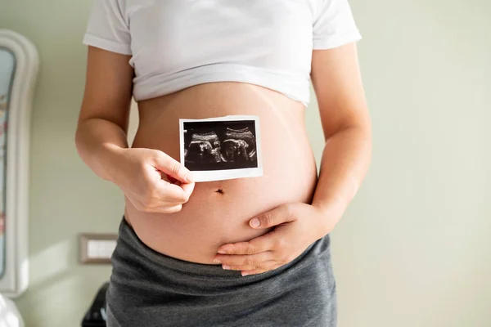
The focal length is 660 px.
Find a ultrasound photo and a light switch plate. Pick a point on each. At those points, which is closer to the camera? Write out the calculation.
Ultrasound photo: at (221, 147), depth: about 87.3 cm
Light switch plate: at (96, 247), depth: about 127.4 cm
Depths: 87.3 < 127.4
Closer to the camera: ultrasound photo
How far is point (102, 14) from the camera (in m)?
0.983
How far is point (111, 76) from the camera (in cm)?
99.8
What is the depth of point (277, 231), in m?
0.881
